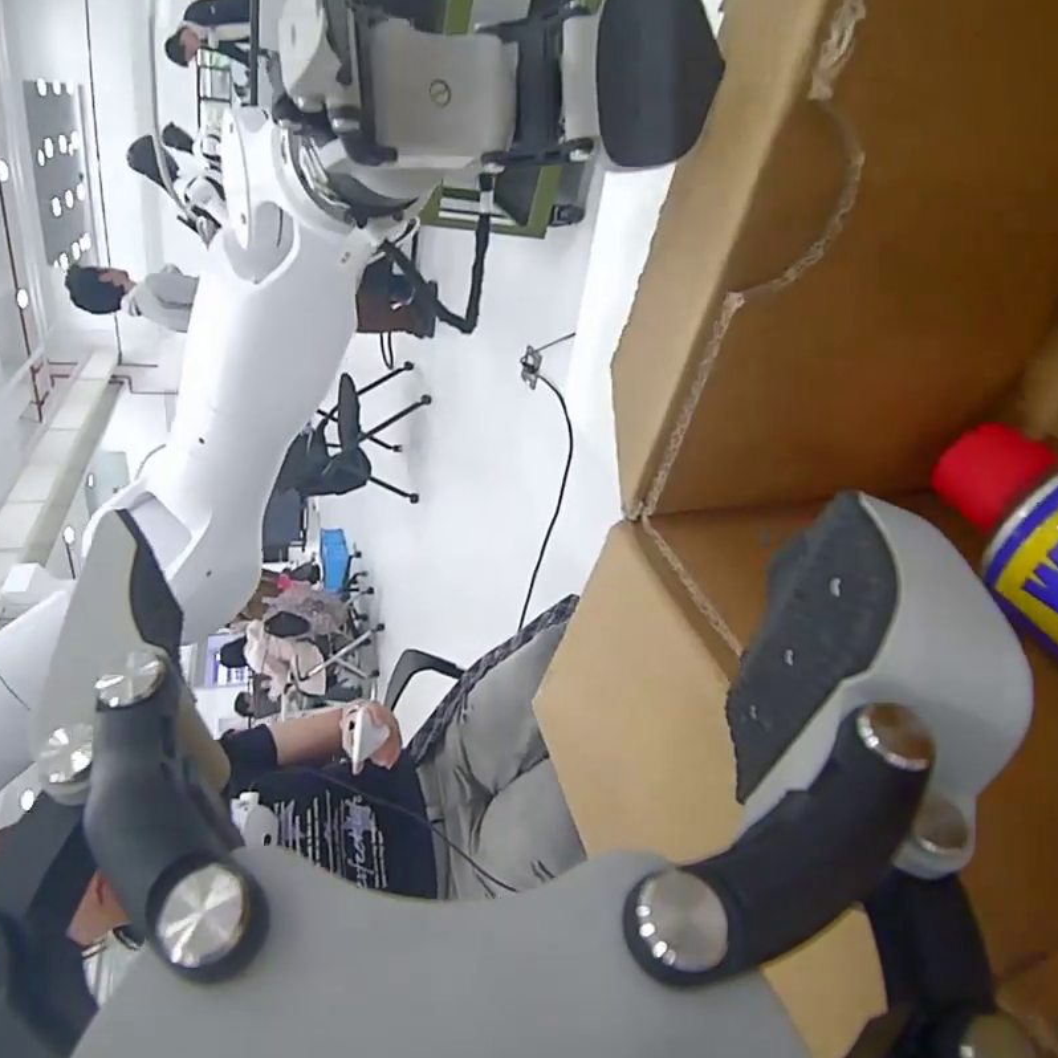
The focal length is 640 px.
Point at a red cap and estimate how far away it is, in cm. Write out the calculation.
Location: (992, 464)
Opposite edges: (955, 505), (1025, 435)
Apparent size = √((1025 − 955)² + (505 − 435)²) = 99 px
Real size ≈ 3.3 cm
Distance from the camera = focal length × real size ÷ apparent size = 640 × 3.3 ÷ 99 = 21.3 cm
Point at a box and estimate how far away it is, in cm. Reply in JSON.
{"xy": [1021, 149], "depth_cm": 18.1}
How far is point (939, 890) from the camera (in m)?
0.071
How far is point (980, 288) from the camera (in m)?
0.207
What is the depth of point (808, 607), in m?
0.086
